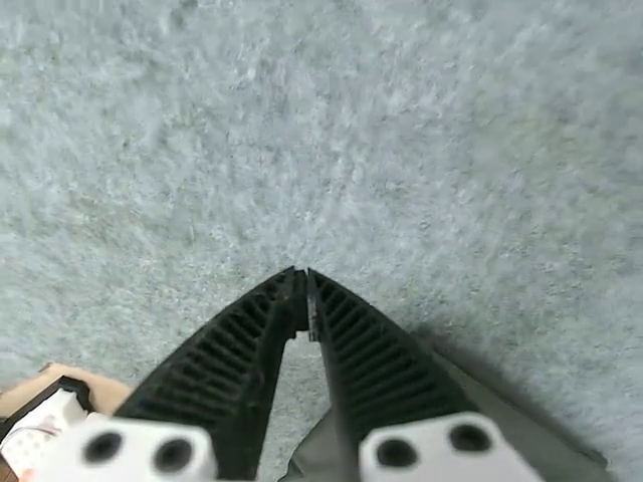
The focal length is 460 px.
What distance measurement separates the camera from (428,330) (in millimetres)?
243

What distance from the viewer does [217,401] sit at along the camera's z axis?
3.42 inches

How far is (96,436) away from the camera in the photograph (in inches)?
3.05

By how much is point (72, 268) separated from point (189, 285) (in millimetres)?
59

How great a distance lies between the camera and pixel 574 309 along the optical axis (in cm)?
23.4

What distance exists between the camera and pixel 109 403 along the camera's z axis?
0.276m

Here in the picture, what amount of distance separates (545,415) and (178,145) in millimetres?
250

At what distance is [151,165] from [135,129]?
1.7cm

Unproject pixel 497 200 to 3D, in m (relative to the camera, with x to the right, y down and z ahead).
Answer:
(0.083, -0.016, 0.208)

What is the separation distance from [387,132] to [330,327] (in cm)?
11.2

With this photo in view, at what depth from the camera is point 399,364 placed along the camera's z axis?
0.095 meters

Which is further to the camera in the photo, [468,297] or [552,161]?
[468,297]

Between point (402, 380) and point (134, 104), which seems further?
point (134, 104)

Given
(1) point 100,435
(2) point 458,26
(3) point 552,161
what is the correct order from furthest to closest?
(3) point 552,161 → (2) point 458,26 → (1) point 100,435

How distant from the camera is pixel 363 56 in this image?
18.4cm

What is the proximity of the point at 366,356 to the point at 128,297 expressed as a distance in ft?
0.586

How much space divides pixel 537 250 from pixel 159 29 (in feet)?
0.638

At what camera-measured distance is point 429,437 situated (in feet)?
0.249

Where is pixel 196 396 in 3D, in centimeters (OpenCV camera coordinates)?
(-2.3, 3.1, 8.8)

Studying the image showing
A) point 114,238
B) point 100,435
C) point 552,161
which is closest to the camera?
point 100,435

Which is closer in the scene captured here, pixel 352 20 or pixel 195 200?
pixel 352 20

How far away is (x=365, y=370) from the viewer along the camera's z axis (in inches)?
3.74

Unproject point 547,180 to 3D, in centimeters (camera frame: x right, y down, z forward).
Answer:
(10.3, -2.4, 20.3)
